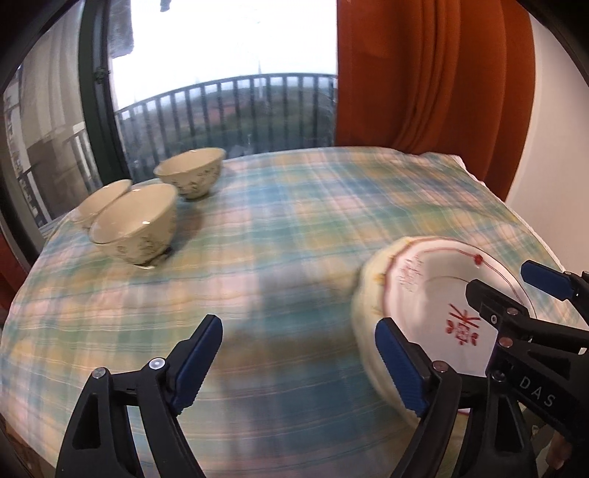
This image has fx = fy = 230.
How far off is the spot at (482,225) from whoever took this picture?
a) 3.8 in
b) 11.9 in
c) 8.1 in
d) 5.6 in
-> b
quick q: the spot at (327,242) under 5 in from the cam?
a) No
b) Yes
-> a
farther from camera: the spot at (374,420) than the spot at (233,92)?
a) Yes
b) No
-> b
